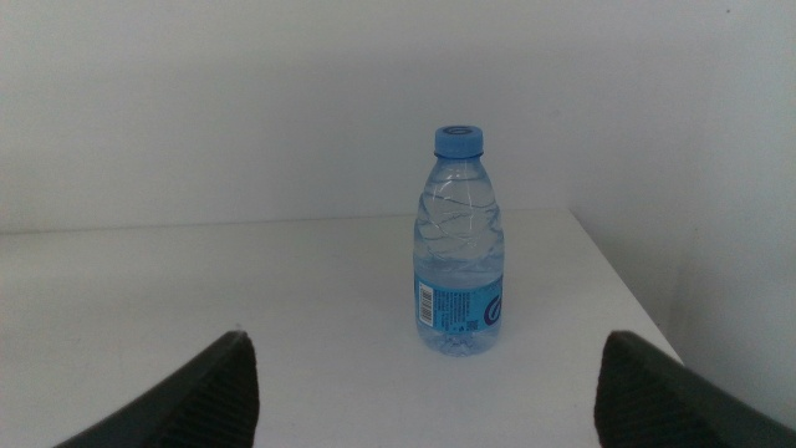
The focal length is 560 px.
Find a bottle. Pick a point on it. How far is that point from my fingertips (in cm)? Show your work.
Where the fingertips would meet: pixel (429, 373), depth ≈ 11.9 cm
Bottle: pixel (457, 259), depth ≈ 39.1 cm
Ahead = object depth − fingertip depth = 39.1 − 11.9 = 27.2 cm
Right of the fingertips ≈ 3.5 cm
Down from the fingertips ≈ -0.7 cm
Total distance = √(ahead² + right² + down²) = √(27.2² + 3.5² + (-0.7)²) = 27.4 cm
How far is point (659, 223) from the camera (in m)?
0.67
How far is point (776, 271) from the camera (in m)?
0.49
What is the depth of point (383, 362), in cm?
42.3
